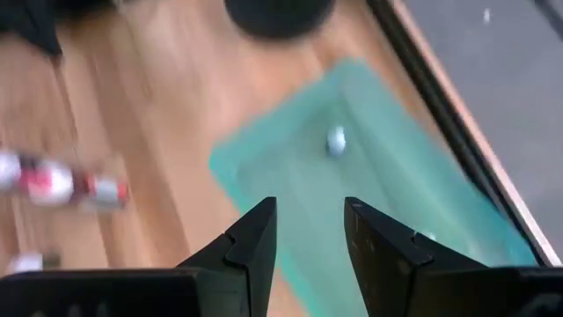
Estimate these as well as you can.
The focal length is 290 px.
Input: closest to cam between point (538, 34) and point (79, 157)?
Output: Point (79, 157)
Input: If I drew a straight line from point (339, 201) to point (79, 157), how long would it be?
Output: 0.313 metres
Input: Checking: how far is point (289, 44) from my camera right now?
Output: 0.371 metres
Input: Depth reading at point (403, 62)?
Output: 0.358 metres
